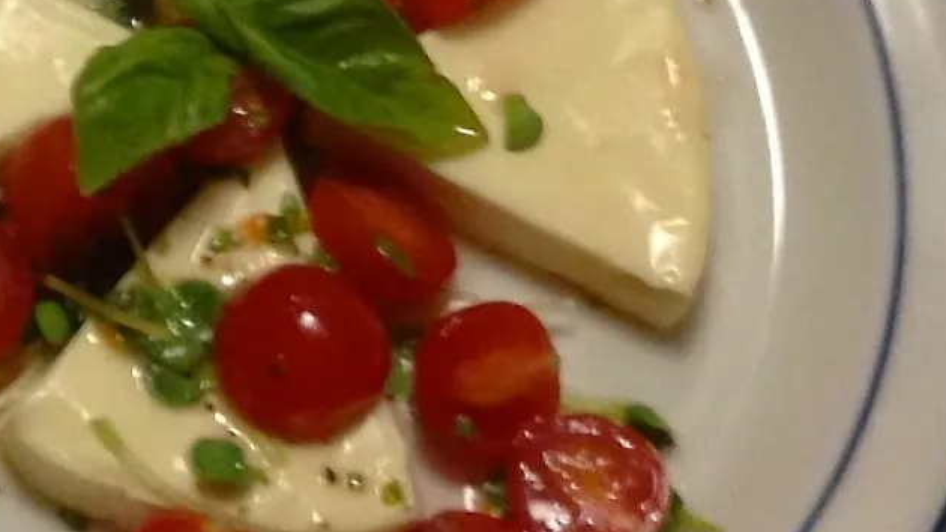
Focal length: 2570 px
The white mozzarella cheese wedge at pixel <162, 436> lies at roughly 0.379 metres from the camera.
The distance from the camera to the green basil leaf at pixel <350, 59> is 0.385 metres.
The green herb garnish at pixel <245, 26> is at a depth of 0.384 metres.
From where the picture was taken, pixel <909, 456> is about 0.379 metres away.
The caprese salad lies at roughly 0.384 metres from the camera.
